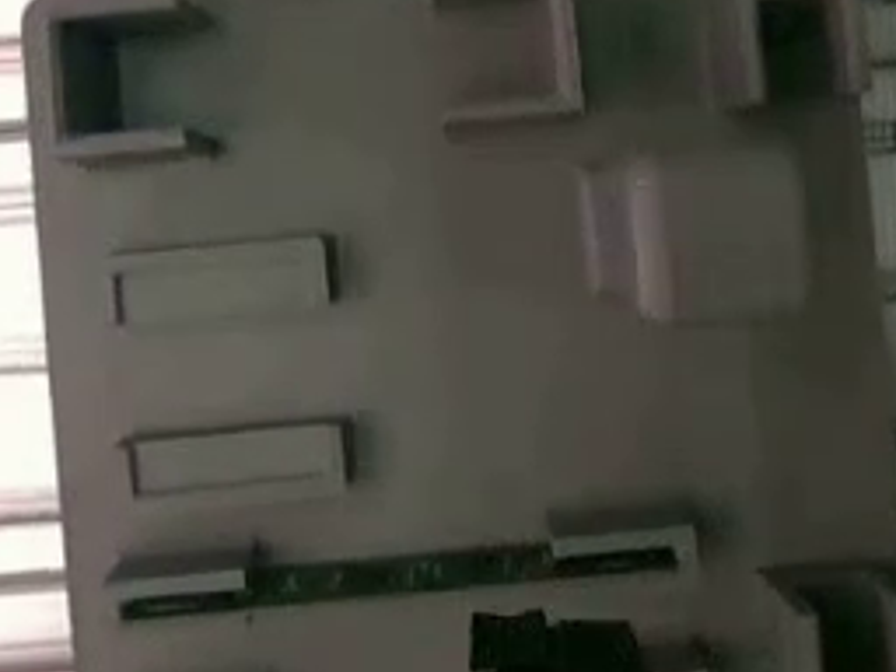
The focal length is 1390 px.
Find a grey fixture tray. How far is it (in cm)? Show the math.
Position in the image: (400, 201)
Edges: (49, 391), (886, 315)
Apparent size = √((886 - 49)² + (391 - 315)²) = 840 px
Physical size ≈ 21.7 cm
Distance = focal length × physical size / apparent size = 1390 × 21.7 / 840 = 35.9 cm
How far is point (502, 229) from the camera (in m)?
0.36
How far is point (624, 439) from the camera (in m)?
0.36
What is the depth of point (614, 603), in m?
0.35
